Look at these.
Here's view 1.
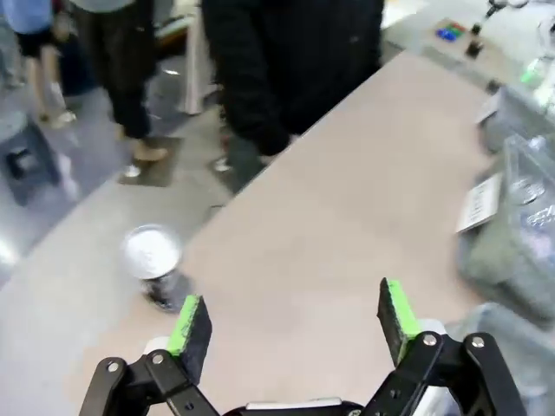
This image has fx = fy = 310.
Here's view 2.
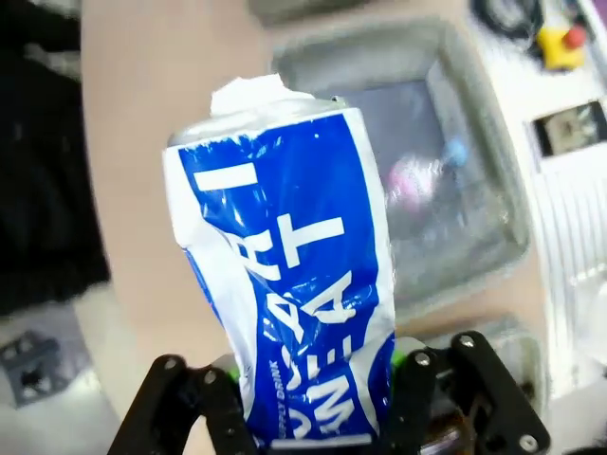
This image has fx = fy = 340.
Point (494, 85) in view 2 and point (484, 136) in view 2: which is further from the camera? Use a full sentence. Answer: Comparing point (494, 85) in view 2 with point (484, 136) in view 2, the object at greater depth is point (494, 85) in view 2.
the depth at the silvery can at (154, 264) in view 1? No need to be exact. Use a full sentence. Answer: The picture puts the silvery can at (154, 264) in view 1 at a depth of 25 cm.
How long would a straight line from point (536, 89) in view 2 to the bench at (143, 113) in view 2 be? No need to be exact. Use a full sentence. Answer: The straight-line distance between point (536, 89) in view 2 and the bench at (143, 113) in view 2 is 67 cm.
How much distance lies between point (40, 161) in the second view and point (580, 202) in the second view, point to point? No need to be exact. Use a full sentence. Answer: Measured point to point, point (40, 161) in the second view and point (580, 202) in the second view are 92 cm apart.
